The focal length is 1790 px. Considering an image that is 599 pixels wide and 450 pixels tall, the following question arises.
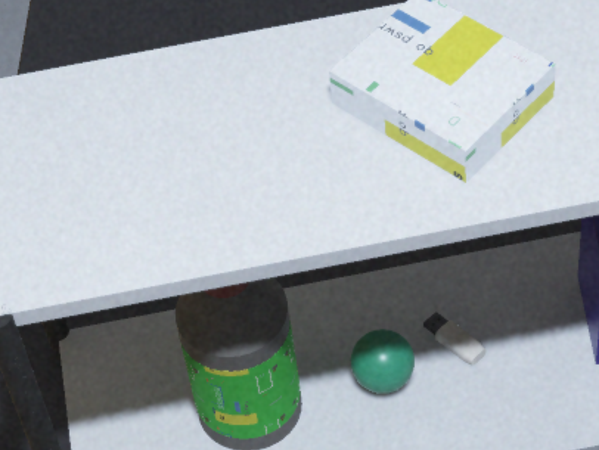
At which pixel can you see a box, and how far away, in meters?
(443, 84), 0.916 meters

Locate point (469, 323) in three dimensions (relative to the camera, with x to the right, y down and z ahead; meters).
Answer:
(0.109, 0.063, 1.147)

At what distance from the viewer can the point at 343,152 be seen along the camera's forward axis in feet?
3.05

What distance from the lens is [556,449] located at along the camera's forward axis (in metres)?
1.08

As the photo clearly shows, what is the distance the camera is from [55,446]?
3.190 feet

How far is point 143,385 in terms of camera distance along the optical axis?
113.7 cm

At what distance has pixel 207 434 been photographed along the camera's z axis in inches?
43.71

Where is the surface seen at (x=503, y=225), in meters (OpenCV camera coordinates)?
(0.102, 0.000, 0.897)

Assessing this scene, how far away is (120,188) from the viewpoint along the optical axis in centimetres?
92.6

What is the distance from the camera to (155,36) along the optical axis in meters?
1.35

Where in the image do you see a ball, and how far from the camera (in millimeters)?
(382, 360), 1090 millimeters

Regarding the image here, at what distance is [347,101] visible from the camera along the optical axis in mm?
937
